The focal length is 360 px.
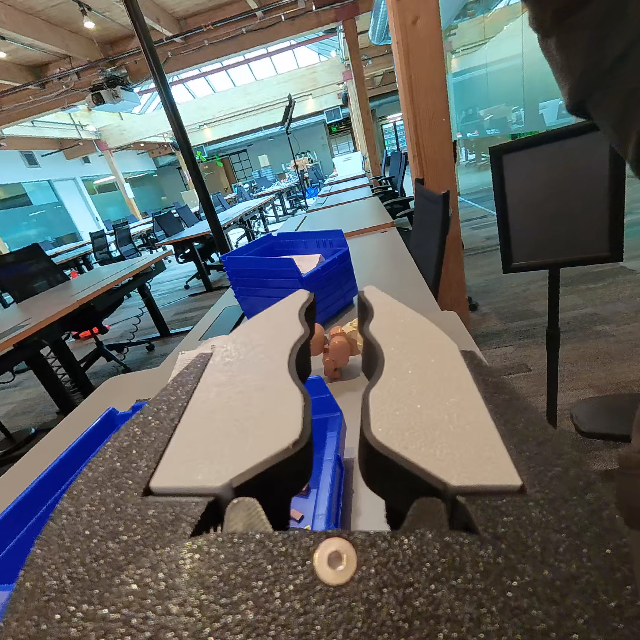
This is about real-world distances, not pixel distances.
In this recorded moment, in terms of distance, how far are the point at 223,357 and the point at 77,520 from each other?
0.044 m

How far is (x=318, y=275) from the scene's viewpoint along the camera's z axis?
0.886 m

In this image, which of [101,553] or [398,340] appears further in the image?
[398,340]

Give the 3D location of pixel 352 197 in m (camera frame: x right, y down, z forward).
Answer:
(0.386, -1.396, 4.036)

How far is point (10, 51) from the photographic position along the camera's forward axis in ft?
16.340

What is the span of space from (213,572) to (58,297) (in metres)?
2.928

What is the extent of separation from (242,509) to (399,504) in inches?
1.27

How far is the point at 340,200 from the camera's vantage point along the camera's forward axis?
13.398 ft

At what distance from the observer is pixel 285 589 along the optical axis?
0.047 m

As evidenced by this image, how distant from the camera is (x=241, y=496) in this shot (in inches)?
2.57

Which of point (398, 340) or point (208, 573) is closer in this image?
point (208, 573)

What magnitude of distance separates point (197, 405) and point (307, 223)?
2422mm

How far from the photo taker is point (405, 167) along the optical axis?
3959 millimetres

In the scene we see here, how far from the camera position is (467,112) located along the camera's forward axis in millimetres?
4392

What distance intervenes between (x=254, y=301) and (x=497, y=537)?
3.201ft

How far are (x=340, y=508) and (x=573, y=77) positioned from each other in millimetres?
482

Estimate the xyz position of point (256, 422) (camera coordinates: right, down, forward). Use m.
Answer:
(-0.013, 0.022, 0.076)

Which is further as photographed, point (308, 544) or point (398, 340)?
point (398, 340)

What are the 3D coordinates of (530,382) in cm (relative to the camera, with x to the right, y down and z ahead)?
(99.9, 29.2, 163.0)

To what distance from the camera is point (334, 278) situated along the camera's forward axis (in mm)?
939

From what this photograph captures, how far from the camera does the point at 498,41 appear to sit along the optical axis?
353.9cm
